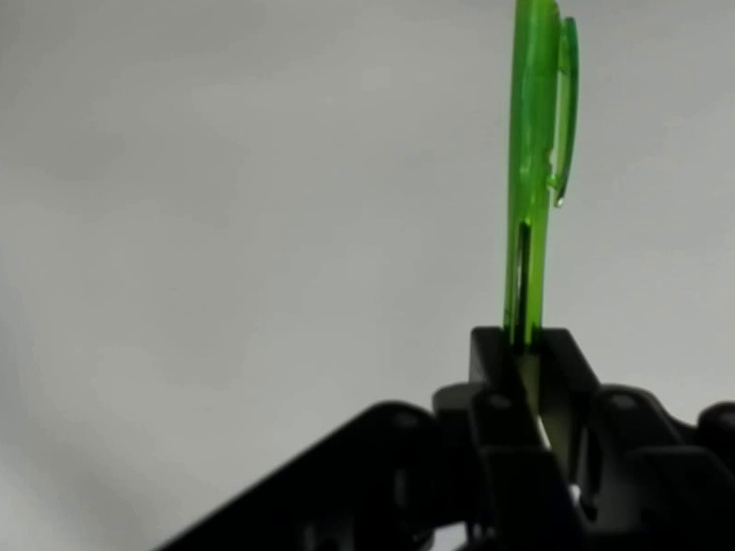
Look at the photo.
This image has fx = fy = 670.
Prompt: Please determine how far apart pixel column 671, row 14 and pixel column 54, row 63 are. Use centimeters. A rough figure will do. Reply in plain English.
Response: The distance from pixel column 671, row 14 to pixel column 54, row 63 is 42 cm.

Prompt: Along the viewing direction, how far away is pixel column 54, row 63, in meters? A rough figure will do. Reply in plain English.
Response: In camera coordinates, pixel column 54, row 63 has a depth of 0.49 m.

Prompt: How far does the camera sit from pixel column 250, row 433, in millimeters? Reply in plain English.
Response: The distance between the lens and pixel column 250, row 433 is 477 mm.

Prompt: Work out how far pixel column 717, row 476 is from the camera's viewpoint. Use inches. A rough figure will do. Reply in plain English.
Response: The range from the camera to pixel column 717, row 476 is 4 in.

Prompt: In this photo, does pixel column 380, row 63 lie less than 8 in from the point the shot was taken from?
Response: No.

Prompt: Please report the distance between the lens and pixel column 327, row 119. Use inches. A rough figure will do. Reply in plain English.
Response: The depth of pixel column 327, row 119 is 18 in.

